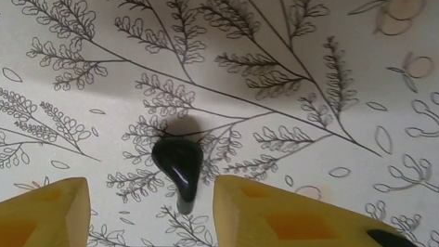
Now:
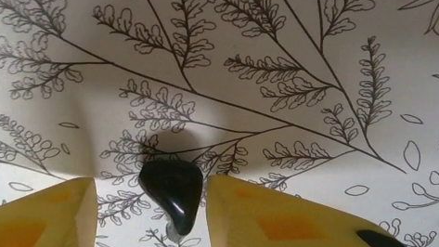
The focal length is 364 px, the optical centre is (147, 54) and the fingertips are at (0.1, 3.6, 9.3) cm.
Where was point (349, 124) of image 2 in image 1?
[323, 111]
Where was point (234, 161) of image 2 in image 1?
[230, 143]
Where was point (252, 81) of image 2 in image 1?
[239, 74]
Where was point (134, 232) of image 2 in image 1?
[151, 209]
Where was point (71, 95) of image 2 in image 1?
[99, 86]
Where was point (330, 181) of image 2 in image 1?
[315, 163]
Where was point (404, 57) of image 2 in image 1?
[360, 52]
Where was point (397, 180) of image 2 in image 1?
[374, 163]
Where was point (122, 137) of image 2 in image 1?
[138, 122]
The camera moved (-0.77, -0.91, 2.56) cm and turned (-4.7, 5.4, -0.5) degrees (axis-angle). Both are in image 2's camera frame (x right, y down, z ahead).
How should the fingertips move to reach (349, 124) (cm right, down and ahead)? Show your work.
In image 1: (323, 111)
Lens distortion: small
With the camera's turn undone = (323, 111) rotated by (4.7, -5.4, 0.5) degrees = (281, 80)
Shift in x = 281 − 349 = -68 px
Pixels from centre = 281 − 147 = 134 px
Depth = (focal length × move right − pixels from centre × move ahead) / shift = (364 × (-0.77) − 134 × 2.56) / (-68) = (-280.28 − 343.04) / (-68) = -623.32 / (-68) = 9.2 cm
Right of the camera = (x − centre x) × depth / focal length = (349 − 147) × 9.2 / 364 = 5.1 cm
Down from the camera = (y − centre y) × depth / focal length = (124 − 54) × 9.2 / 364 = 1.8 cm
Offset = (right, down, depth) − fingertips = (5.1, 1.8, 9.2) − (0.1, 3.6, 9.3) = (5.0, -1.8, -0.1) cm
Between the fingers? no
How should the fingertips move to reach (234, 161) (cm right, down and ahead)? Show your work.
In image 1: (230, 143)
Lens distortion: small
With the camera's turn undone = (230, 143) rotated by (4.7, -5.4, 0.5) degrees = (193, 111)
Shift in y = 111 − 161 = -50 px
Pixels from centre = 111 − 54 = 57 px
Depth = (focal length × move down − pixels from centre × move ahead) / shift = (364 × (-0.91) − 57 × 2.56) / (-50) = (-331.24 − 145.92) / (-50) = -477.16 / (-50) = 9.5 cm
Right of the camera = (x − centre x) × depth / focal length = (234 − 147) × 9.5 / 364 = 2.3 cm
Down from the camera = (y − centre y) × depth / focal length = (161 − 54) × 9.5 / 364 = 2.8 cm
Offset = (right, down, depth) − fingertips = (2.3, 2.8, 9.5) − (0.1, 3.6, 9.3) = (2.2, -0.8, 0.2) cm
Between the fingers? maybe
